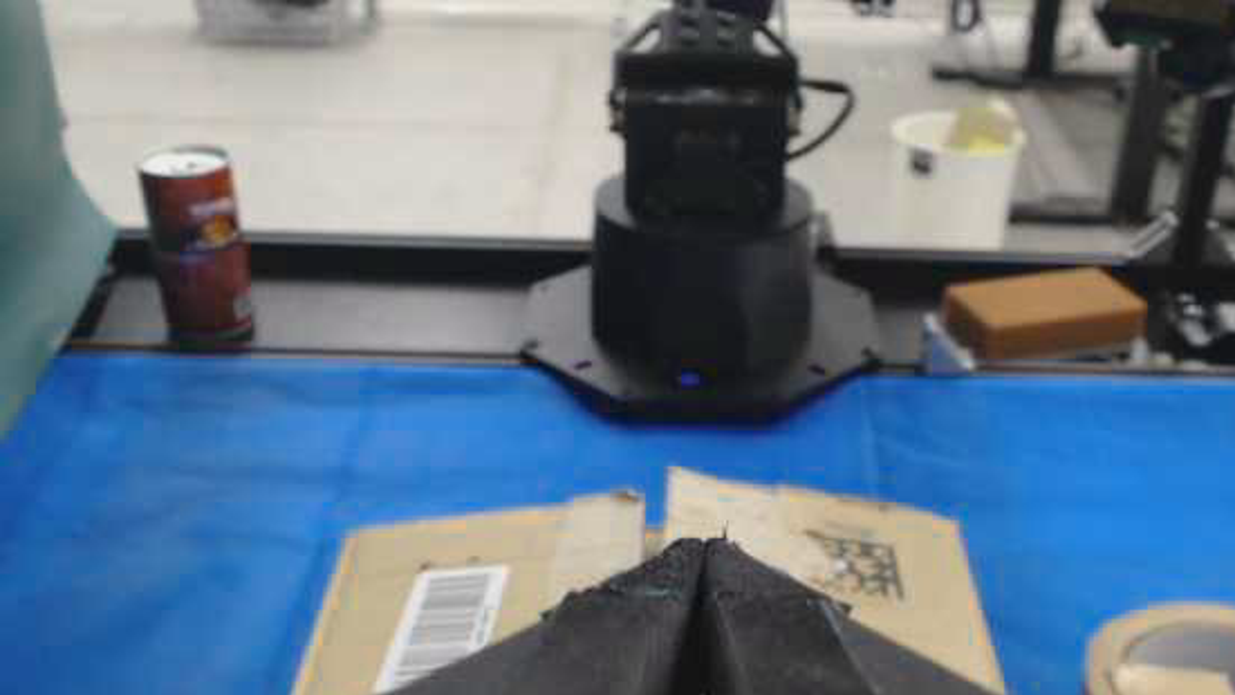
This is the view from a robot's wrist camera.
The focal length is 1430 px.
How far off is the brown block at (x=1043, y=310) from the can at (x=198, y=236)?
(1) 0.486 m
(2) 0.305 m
1
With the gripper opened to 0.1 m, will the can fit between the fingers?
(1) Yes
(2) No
1
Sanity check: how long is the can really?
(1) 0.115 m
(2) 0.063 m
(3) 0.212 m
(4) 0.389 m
1
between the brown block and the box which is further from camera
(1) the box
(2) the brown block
2
